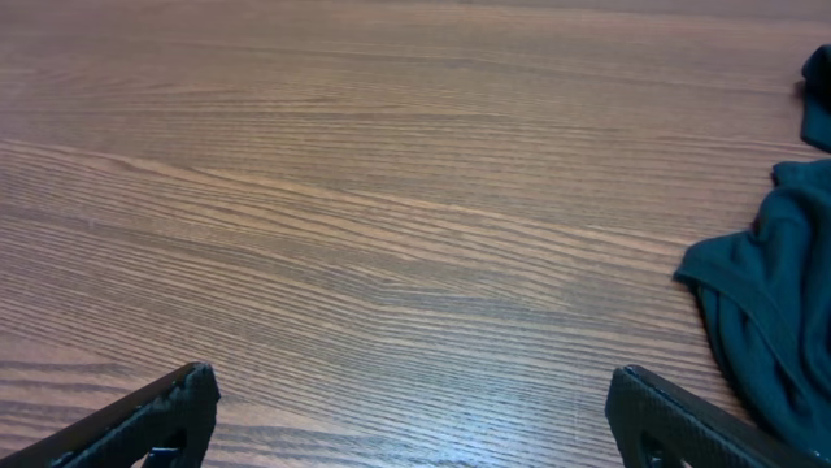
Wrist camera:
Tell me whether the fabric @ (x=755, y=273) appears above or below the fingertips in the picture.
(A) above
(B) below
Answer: (A) above
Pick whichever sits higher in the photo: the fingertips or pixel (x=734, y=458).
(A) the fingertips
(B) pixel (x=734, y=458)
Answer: (A) the fingertips
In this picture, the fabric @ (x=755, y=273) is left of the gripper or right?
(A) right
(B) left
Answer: (A) right
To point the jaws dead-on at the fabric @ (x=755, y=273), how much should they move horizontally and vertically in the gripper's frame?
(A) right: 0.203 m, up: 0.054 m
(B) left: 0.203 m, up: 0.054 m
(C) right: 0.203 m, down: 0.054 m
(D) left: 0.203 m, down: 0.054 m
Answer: (C) right: 0.203 m, down: 0.054 m
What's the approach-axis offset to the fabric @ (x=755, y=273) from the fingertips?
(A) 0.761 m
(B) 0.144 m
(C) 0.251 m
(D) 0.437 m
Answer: (B) 0.144 m
